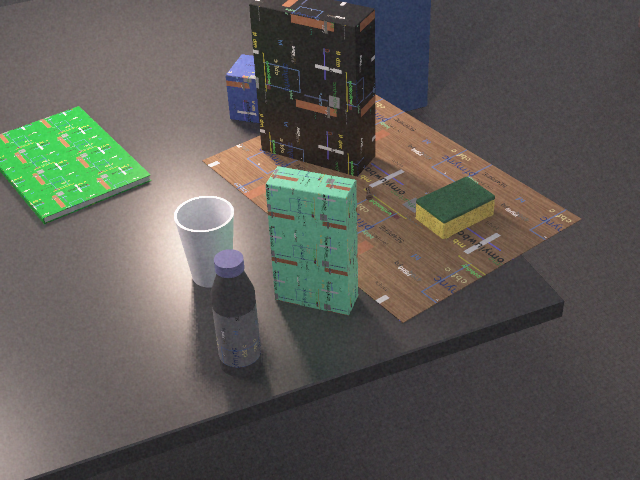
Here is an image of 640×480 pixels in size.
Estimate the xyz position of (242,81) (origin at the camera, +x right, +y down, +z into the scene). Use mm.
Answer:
(-112, -229, 1448)

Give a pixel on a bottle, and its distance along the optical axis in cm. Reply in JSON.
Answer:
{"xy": [235, 316], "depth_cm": 103.0}

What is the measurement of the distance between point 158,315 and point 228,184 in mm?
267

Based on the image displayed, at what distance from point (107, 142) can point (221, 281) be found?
50.9 cm

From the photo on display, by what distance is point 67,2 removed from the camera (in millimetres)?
1837

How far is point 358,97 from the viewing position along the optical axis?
1296mm

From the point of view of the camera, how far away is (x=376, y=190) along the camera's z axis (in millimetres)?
1343

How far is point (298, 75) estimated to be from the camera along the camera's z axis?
1316mm

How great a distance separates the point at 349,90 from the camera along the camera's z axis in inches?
50.73

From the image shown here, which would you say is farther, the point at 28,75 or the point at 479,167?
the point at 28,75

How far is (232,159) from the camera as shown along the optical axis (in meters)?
1.413

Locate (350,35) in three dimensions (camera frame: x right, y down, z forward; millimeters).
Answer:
(38, -253, 1238)

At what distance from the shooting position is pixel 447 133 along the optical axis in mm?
2709

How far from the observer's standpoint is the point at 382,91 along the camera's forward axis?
2.725 metres

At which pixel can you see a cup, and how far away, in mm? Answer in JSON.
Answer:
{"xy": [204, 240], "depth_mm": 1146}

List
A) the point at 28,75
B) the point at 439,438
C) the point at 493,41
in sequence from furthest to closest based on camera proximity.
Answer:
1. the point at 493,41
2. the point at 439,438
3. the point at 28,75

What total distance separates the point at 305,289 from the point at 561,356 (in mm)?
1043

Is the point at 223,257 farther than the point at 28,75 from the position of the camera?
No

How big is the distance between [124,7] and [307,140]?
0.621 meters
